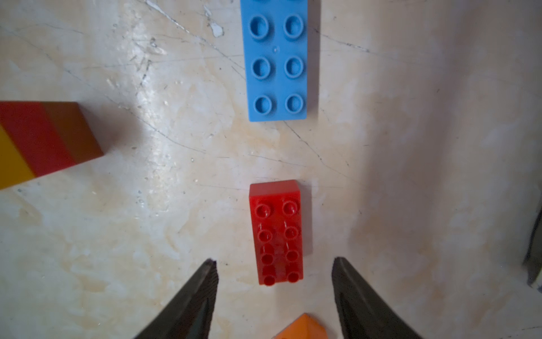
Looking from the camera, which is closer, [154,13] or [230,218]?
[154,13]

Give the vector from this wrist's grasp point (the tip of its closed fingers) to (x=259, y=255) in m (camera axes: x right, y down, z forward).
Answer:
(-0.010, 0.004, 0.031)

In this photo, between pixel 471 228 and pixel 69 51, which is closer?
pixel 69 51

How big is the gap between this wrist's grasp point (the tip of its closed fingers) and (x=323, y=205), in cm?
6.8

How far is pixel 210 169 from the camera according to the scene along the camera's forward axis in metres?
0.132

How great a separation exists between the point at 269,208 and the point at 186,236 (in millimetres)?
75

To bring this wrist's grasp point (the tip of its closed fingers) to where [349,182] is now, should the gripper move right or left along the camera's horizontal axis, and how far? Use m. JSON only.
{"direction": "right", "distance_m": 0.057}

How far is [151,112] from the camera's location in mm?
120

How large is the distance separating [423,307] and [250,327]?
168 millimetres

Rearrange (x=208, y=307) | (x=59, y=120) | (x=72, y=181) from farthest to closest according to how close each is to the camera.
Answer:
(x=72, y=181)
(x=59, y=120)
(x=208, y=307)

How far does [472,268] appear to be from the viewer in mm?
176

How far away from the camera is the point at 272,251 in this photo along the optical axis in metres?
0.126

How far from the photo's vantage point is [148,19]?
0.107 m

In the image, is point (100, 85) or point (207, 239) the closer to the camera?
point (100, 85)

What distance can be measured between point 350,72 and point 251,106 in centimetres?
6.9

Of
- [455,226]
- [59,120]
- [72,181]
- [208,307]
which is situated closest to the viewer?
[208,307]

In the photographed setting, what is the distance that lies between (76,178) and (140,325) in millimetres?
128

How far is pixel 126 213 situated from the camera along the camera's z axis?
0.136 metres

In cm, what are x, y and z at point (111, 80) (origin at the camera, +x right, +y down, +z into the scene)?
(-9.7, -4.8, 11.3)

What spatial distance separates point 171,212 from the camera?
0.139 metres

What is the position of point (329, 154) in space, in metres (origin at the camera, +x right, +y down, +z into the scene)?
(0.040, -0.008, 0.136)

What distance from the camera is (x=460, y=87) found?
13.0 cm

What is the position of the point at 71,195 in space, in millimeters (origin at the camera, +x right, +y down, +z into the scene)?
(-138, 18, 129)

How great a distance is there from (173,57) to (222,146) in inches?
2.22

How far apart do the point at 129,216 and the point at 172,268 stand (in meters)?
0.051

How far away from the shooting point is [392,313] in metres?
0.063

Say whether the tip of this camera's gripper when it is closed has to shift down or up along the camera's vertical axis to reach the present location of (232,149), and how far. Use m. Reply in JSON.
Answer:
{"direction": "up", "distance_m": 0.062}
